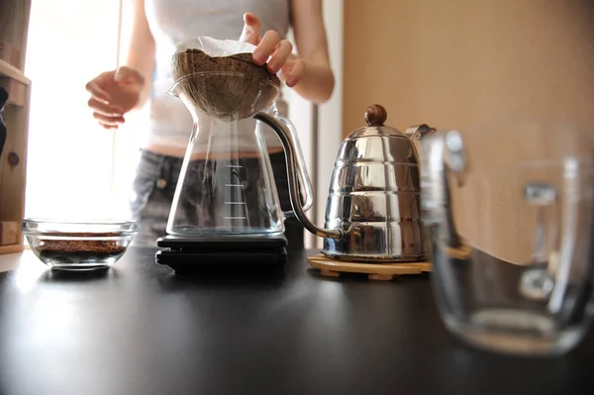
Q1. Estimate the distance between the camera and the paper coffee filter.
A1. Its depth is about 67 cm.

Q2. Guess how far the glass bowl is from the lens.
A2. About 68 cm.

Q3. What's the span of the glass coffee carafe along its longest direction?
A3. I'd say 21 cm.

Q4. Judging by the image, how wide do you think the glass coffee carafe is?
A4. Just about 14 cm.

